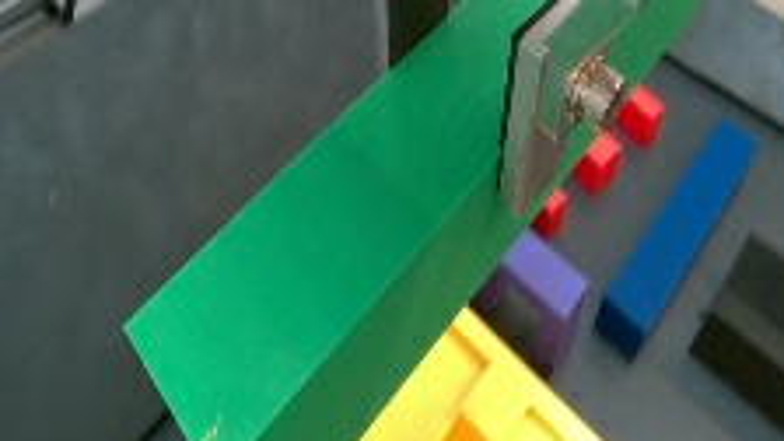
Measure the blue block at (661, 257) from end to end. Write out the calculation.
Physical span ≈ 20.1 cm
Edges: (609, 342), (740, 131)
Apparent span = sqrt((740 - 609)^2 + (342 - 131)^2) = 248 px
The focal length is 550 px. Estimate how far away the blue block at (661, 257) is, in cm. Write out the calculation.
Depth = focal length * physical span / apparent span = 550 * 20.1 / 248 = 44.6 cm
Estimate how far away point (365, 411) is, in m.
0.143
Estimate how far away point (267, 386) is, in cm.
11.5
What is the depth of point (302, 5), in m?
0.467
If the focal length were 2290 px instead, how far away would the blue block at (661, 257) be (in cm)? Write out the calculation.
Depth = focal length * physical span / apparent span = 2290 * 20.1 / 248 = 185.6 cm
